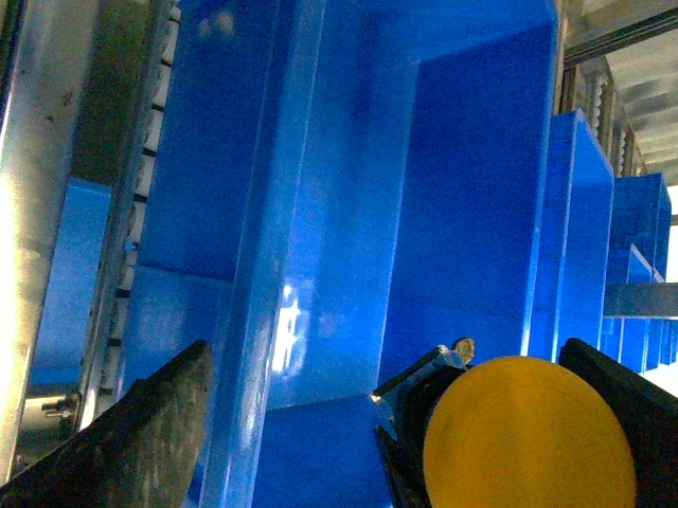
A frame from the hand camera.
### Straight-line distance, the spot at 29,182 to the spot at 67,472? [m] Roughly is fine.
Around 0.22 m

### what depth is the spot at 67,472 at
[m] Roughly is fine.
Around 0.06 m

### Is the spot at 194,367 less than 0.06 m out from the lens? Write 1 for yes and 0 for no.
0

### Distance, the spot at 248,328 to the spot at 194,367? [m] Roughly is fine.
Around 0.06 m

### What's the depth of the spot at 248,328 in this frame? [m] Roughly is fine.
Around 0.15 m

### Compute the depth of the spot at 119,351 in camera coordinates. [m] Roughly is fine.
Around 0.30 m

